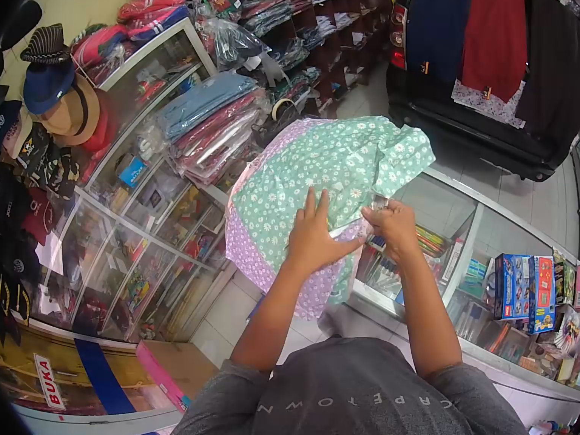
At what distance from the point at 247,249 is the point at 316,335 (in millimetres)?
1028

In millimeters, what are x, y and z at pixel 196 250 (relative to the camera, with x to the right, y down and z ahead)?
(-609, 215, 1417)

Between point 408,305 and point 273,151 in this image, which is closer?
point 408,305

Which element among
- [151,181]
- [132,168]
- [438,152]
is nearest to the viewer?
[132,168]

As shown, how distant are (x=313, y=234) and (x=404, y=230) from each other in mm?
166

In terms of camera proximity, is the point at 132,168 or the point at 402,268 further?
the point at 132,168

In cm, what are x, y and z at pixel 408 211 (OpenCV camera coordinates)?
(22.5, -1.0, 39.9)

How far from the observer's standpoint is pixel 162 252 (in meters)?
1.21

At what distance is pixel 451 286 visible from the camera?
0.39 m

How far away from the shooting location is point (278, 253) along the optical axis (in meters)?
0.53

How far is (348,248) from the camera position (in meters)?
0.42

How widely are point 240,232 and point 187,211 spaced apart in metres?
0.89

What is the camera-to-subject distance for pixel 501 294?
0.31 m

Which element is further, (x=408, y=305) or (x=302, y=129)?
(x=302, y=129)

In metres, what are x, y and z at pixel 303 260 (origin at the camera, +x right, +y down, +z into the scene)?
(0.024, 0.076, 0.402)

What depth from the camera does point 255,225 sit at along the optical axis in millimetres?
564

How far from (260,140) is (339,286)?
461 millimetres

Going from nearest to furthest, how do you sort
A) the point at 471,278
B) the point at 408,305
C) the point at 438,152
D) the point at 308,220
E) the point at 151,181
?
the point at 408,305 → the point at 308,220 → the point at 471,278 → the point at 151,181 → the point at 438,152

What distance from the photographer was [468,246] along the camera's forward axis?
41.3 centimetres

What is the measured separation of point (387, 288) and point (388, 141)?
40.6 cm

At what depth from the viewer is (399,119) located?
144.3 cm

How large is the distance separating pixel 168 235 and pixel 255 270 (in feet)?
3.05

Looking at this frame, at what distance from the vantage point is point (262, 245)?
21.43 inches
